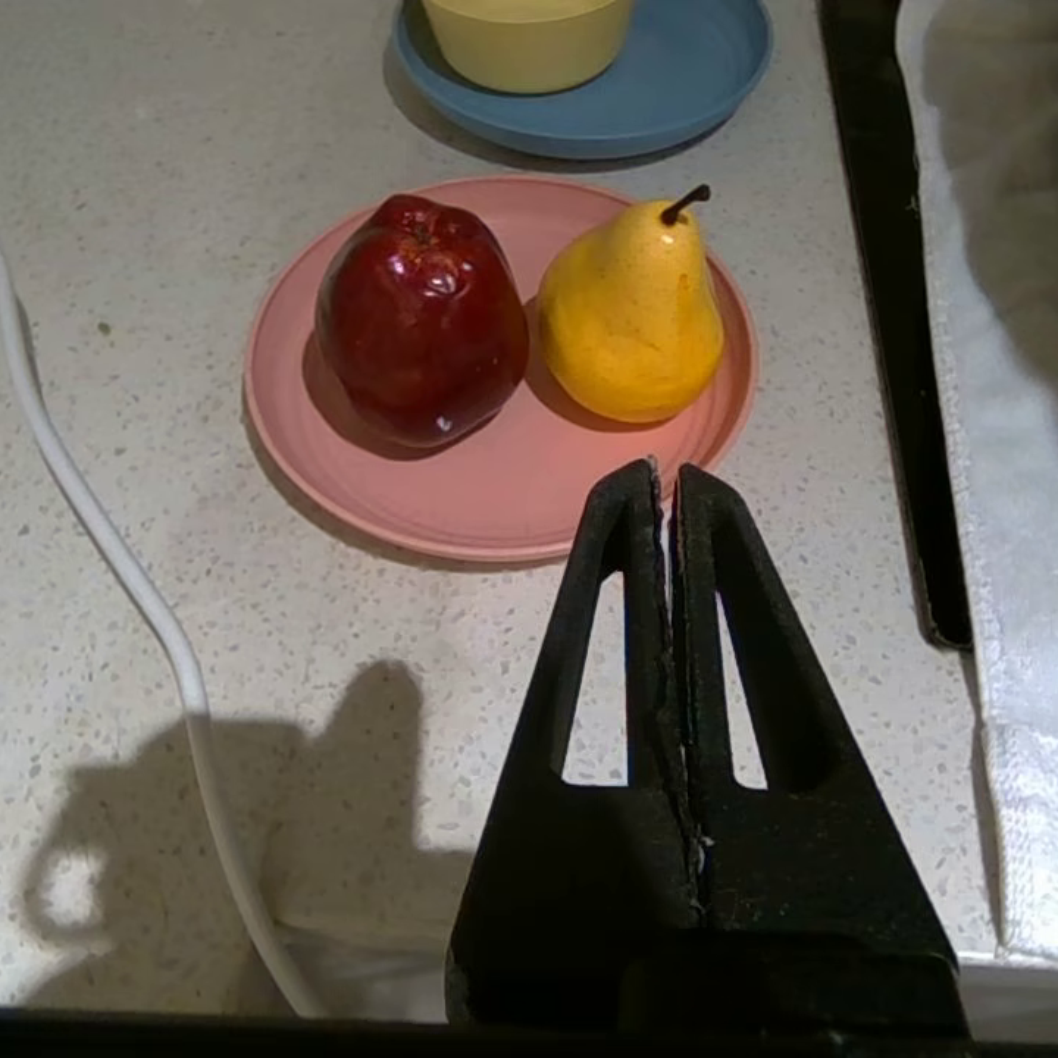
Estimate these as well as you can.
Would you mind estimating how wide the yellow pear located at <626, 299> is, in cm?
6.5 centimetres

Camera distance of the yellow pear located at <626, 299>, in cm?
33.3 centimetres

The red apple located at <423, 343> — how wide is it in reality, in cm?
6.9 centimetres

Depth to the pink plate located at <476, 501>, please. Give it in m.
0.363 metres

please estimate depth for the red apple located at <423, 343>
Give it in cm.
31.7 centimetres

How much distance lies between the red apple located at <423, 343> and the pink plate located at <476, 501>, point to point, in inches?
2.7 inches

